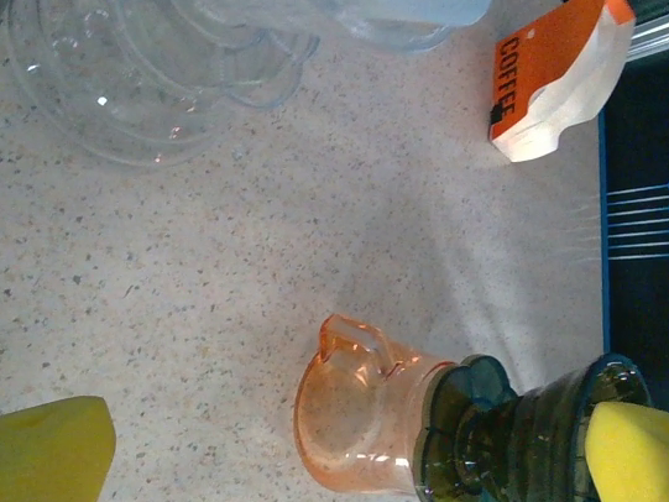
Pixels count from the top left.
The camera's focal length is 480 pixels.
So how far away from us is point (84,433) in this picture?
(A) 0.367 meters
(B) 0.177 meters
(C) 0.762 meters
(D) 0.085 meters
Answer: (D) 0.085 meters
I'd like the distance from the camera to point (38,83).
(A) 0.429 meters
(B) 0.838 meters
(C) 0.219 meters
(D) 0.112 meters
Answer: (C) 0.219 meters
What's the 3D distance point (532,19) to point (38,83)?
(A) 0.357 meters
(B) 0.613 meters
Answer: (B) 0.613 meters
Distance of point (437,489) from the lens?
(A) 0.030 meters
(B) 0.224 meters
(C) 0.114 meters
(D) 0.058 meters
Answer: (B) 0.224 meters
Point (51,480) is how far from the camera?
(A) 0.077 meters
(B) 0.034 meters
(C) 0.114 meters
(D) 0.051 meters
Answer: (A) 0.077 meters
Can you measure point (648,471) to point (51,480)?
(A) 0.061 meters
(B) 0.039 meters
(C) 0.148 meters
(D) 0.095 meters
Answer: (D) 0.095 meters
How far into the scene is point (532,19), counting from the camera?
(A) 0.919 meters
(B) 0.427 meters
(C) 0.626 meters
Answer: (C) 0.626 meters
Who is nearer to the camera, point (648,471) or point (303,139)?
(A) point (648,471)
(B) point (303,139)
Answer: (A) point (648,471)
